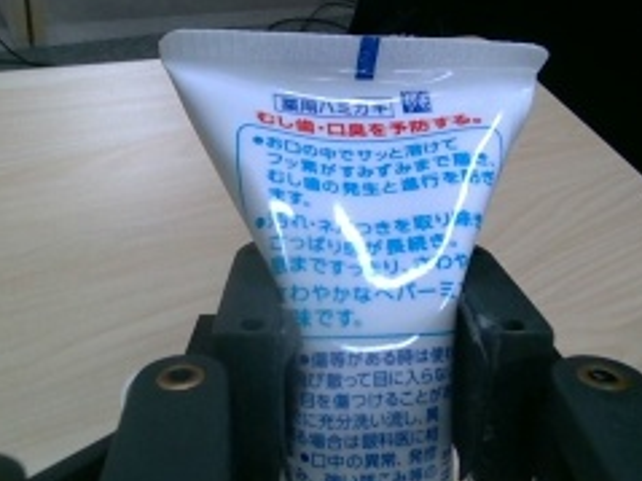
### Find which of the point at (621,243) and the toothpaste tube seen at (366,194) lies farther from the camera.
Of the point at (621,243) and the toothpaste tube seen at (366,194), the one sitting further away is the point at (621,243).

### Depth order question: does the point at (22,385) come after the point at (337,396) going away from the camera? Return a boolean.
True

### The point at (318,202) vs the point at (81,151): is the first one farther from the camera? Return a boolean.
False

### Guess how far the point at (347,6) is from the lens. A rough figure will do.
The range from the camera to the point at (347,6) is 77 inches.

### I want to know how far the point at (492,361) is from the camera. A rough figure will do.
The camera sees the point at (492,361) at a depth of 3 inches.

